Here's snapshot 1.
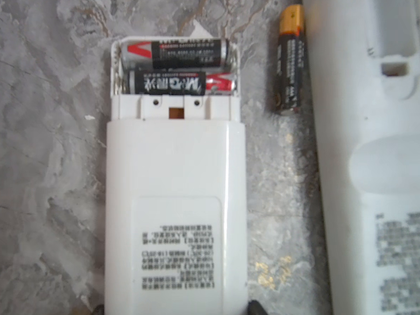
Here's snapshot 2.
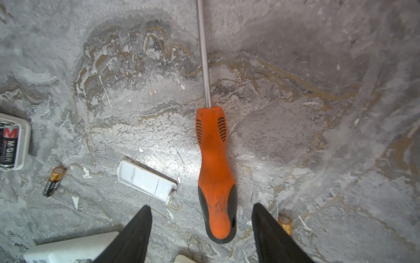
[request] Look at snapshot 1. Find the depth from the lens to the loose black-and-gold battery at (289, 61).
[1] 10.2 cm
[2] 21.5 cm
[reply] 1
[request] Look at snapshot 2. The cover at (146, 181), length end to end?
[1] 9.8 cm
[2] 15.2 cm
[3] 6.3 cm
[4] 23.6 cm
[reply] 3
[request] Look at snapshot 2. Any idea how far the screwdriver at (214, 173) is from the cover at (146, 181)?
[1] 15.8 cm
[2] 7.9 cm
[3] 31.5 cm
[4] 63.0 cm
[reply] 2
